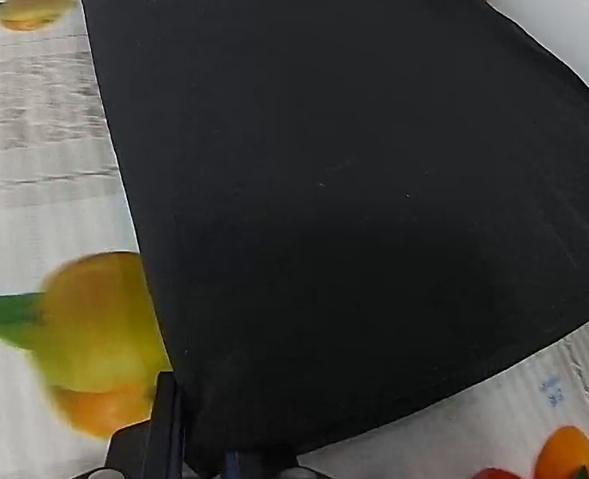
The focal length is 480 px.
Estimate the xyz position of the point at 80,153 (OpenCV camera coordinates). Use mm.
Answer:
(-83, -35, 177)

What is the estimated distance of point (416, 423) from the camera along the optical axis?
145mm

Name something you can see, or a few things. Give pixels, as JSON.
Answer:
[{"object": "large black garment", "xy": [329, 157]}]

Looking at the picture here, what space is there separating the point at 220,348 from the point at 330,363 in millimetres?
27

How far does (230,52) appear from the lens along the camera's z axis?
6.17 inches

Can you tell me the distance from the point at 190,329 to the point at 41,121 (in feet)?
0.44

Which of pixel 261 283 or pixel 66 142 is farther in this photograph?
pixel 66 142

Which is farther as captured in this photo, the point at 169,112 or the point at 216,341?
the point at 169,112

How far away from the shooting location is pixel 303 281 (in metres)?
0.12

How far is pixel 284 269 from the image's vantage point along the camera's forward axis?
0.397 ft

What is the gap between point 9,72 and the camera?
0.20 meters

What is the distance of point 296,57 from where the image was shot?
0.16 meters

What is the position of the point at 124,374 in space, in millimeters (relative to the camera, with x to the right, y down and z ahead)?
(-47, 38, 126)

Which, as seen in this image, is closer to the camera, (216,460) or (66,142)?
(216,460)

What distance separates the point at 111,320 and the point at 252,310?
1.94 inches

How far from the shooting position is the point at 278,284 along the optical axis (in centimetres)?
11.9

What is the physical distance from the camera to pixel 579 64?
0.59 metres
